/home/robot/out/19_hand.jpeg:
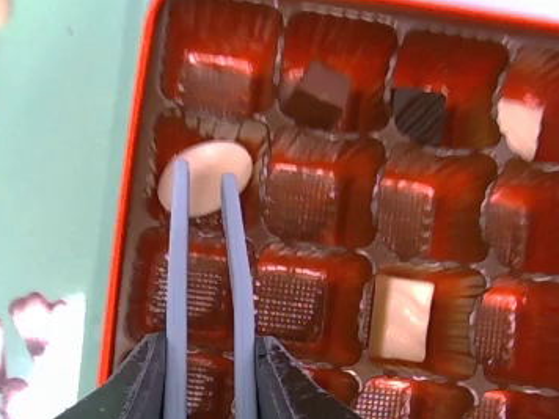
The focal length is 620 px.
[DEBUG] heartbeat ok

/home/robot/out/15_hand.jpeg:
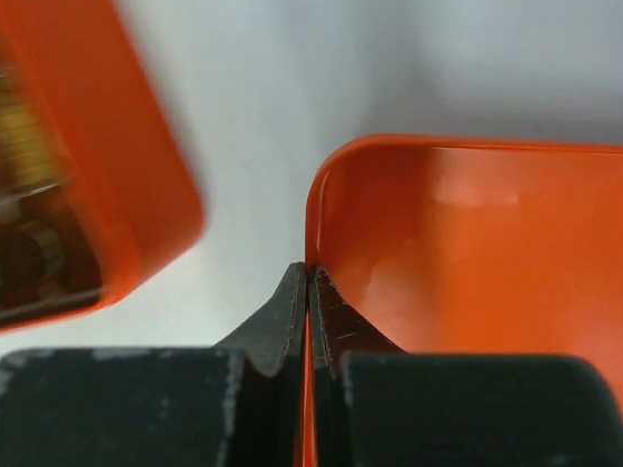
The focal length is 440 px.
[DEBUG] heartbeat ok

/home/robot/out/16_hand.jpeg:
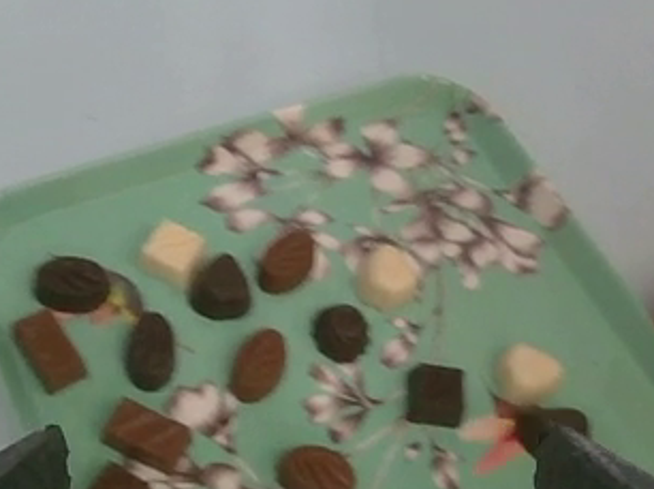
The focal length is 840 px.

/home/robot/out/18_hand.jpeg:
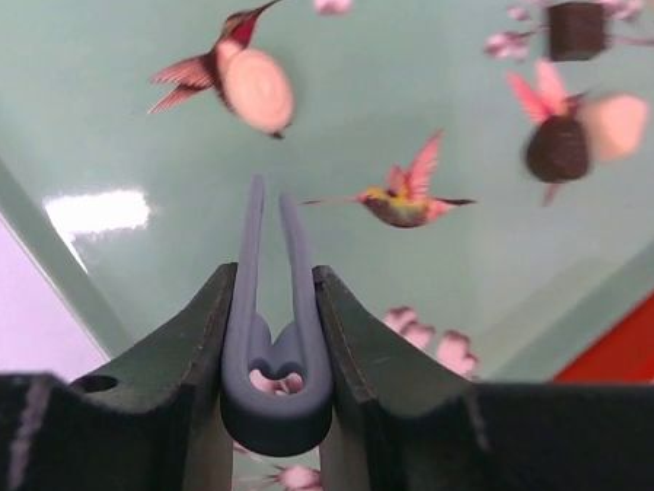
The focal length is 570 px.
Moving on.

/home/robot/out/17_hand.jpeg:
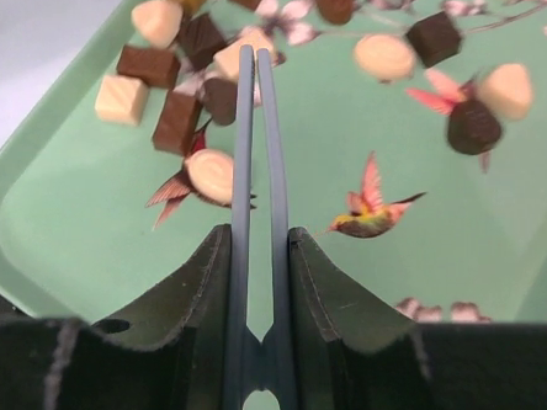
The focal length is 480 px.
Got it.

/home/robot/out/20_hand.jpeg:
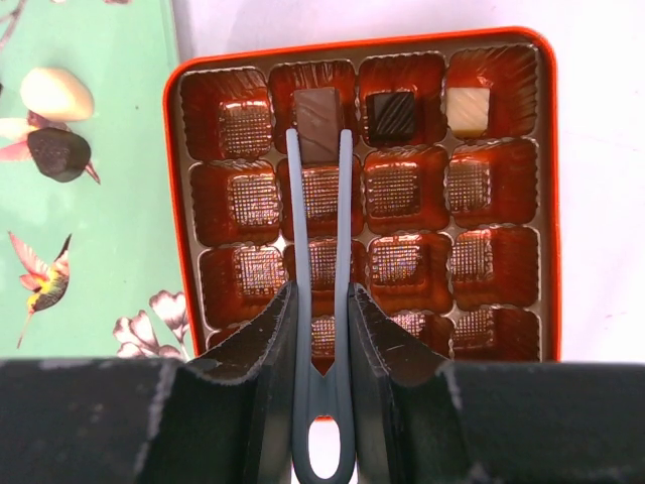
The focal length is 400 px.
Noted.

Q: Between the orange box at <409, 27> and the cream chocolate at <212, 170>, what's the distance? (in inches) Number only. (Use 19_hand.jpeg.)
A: 3.5
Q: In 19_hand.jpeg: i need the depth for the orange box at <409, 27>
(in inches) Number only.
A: 9.3
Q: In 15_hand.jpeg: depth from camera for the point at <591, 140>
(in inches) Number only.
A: 5.5
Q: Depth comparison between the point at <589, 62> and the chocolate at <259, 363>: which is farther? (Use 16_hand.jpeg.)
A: point at <589, 62>
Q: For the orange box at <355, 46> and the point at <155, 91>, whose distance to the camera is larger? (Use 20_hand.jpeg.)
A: point at <155, 91>
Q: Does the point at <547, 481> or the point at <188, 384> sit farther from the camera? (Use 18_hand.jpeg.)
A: point at <188, 384>
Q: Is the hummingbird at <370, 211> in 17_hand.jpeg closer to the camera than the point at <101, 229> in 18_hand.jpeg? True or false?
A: False
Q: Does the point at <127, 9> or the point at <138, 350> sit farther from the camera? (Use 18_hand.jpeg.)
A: point at <127, 9>
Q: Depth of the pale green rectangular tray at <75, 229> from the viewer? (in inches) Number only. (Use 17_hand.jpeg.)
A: 11.0
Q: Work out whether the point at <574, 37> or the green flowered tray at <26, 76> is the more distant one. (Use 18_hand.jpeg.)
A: point at <574, 37>
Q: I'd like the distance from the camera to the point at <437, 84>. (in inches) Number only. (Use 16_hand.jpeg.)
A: 19.7
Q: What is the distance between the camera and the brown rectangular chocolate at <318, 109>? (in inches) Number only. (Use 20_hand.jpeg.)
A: 6.7
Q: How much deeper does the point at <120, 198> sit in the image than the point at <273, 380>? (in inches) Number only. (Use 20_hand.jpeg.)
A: 6.3
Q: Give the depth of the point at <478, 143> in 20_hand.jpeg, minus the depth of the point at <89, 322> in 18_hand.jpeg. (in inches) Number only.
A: -1.4
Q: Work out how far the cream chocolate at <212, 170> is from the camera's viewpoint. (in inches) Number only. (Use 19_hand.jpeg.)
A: 9.0
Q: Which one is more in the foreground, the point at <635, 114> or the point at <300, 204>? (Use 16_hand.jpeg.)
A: point at <300, 204>
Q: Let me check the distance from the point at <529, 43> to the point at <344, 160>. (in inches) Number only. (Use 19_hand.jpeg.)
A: 3.1
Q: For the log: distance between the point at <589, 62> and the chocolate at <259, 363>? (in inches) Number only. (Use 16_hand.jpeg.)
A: 12.9
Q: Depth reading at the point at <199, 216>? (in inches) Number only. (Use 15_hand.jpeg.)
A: 7.5
